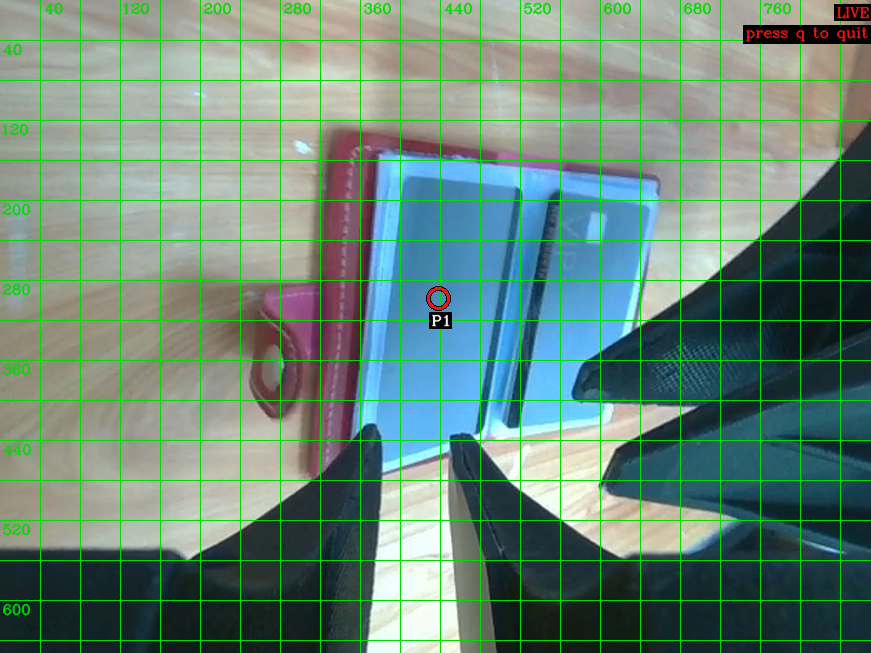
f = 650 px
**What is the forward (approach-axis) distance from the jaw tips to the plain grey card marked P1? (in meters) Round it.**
0.06 m

